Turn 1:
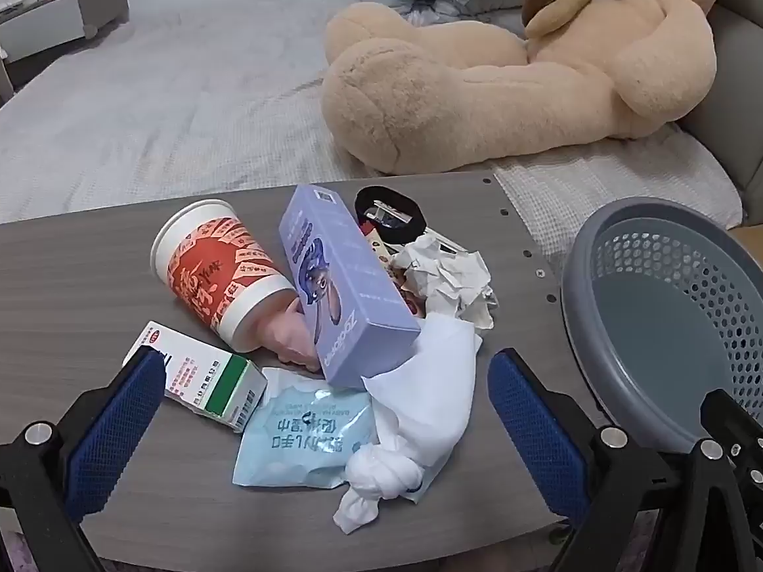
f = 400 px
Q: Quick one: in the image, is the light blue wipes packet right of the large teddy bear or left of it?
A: left
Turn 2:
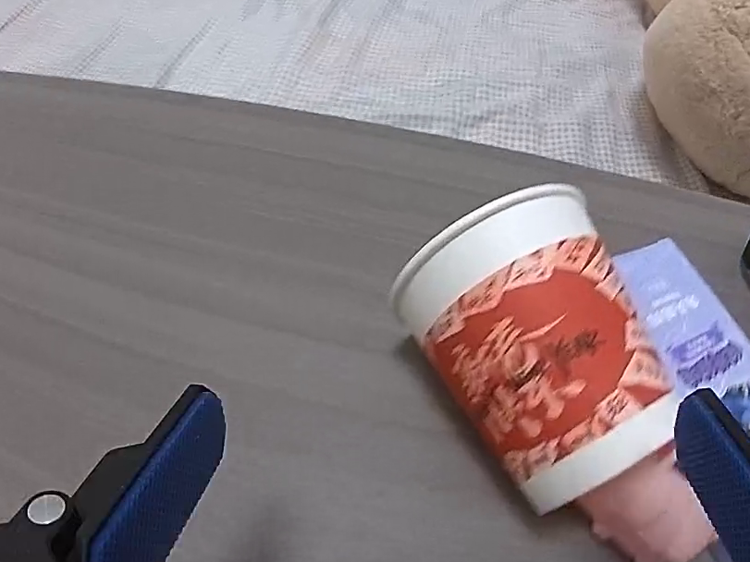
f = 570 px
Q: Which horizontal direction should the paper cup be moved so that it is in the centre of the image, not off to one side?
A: left
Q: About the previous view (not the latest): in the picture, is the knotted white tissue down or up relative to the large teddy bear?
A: down
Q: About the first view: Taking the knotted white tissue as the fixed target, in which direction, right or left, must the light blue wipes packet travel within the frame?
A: right
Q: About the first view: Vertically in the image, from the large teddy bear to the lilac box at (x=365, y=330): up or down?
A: down
